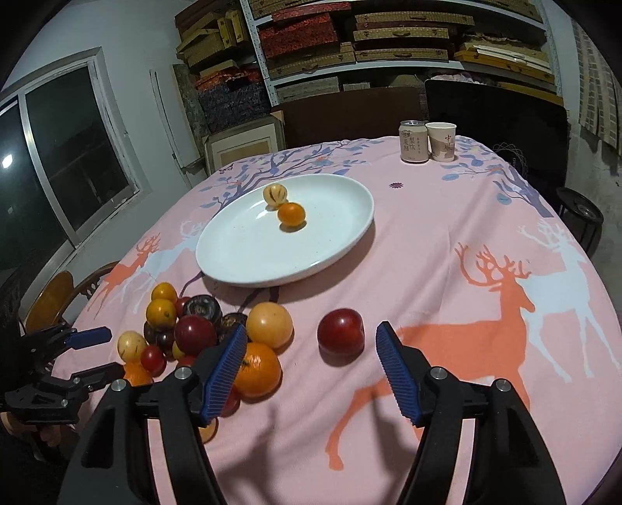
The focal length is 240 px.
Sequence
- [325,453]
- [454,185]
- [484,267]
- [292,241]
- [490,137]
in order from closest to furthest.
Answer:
[325,453]
[484,267]
[292,241]
[454,185]
[490,137]

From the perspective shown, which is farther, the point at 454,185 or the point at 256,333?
the point at 454,185

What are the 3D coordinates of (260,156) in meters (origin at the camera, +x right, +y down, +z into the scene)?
(-0.176, -0.366, 0.736)

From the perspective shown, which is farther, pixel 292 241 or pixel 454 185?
pixel 454 185

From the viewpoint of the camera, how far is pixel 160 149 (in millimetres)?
1214

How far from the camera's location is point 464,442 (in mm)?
105

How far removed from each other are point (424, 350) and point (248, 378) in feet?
0.462

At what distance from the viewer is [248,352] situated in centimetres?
17.1

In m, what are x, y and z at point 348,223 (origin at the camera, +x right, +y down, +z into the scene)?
(0.047, -0.056, 0.318)

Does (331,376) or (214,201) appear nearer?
(331,376)

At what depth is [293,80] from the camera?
1.150m

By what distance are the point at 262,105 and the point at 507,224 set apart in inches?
63.52

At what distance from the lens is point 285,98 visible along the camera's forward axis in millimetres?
1246

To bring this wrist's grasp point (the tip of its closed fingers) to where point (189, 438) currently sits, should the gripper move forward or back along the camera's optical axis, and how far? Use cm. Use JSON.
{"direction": "back", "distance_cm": 8.6}

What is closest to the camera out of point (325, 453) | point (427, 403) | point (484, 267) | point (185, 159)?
point (427, 403)

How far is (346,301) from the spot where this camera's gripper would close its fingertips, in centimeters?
10.7

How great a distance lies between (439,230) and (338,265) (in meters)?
0.141

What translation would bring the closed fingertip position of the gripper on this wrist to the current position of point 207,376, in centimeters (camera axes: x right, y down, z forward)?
(-3.8, 0.3, -5.8)

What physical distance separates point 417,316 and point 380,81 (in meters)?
1.459

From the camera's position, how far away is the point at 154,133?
44.54 inches

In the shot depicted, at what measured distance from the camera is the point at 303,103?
1.202 metres

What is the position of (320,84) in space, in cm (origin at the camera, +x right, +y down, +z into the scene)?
(4.5, -108.5, 113.7)

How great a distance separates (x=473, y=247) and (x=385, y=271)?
113 mm

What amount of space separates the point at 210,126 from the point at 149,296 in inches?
68.41

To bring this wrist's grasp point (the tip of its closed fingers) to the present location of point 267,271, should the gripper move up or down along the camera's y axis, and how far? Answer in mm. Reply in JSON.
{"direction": "up", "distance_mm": 29}

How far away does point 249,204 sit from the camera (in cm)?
40.7

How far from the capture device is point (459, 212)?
0.290 m
